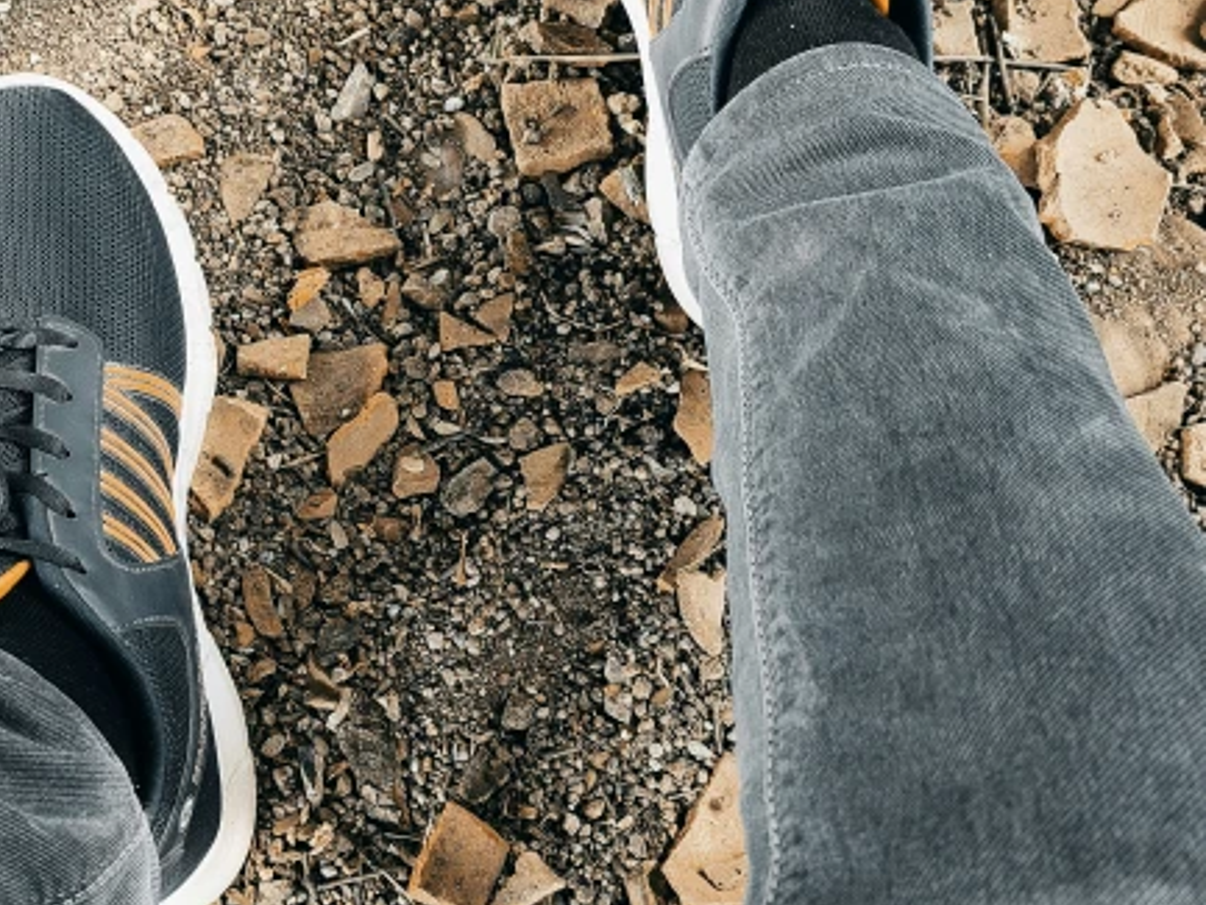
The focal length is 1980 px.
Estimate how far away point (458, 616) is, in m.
0.70
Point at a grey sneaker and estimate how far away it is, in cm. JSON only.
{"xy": [65, 444], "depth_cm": 66.7}
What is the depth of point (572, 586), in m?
0.70
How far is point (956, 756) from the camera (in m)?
0.47
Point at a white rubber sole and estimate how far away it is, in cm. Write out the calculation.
Location: (193, 444)
Edge pixels: (84, 93), (235, 878)
Apparent size = sqrt((235 - 84)**2 + (878 - 93)**2) = 799 px
True size ~ 27.3 cm
Distance from the camera = focal length * true size / apparent size = 1980 * 27.3 / 799 = 67.7 cm
